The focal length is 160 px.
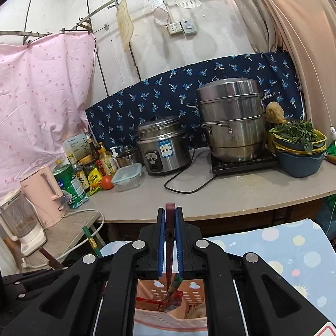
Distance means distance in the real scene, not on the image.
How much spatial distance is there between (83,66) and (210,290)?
4.316ft

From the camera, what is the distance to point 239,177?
22.70 inches

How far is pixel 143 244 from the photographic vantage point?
0.074 meters

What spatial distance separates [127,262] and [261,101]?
2.093ft

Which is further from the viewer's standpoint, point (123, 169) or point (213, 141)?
point (123, 169)

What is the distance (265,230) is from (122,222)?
1.513 ft

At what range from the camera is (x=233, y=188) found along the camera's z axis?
20.72 inches

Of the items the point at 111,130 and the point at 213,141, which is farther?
the point at 111,130

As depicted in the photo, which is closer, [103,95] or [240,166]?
[240,166]

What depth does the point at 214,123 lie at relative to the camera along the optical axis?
1.828ft

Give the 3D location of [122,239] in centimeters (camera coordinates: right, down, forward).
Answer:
(-24.8, 38.1, 77.4)

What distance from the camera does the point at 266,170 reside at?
561mm

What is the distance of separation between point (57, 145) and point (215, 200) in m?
0.979

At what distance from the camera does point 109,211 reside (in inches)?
23.65

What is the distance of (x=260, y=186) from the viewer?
47.9 cm

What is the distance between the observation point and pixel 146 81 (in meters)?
0.871

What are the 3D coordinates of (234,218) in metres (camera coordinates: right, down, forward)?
(0.204, 0.156, 0.447)
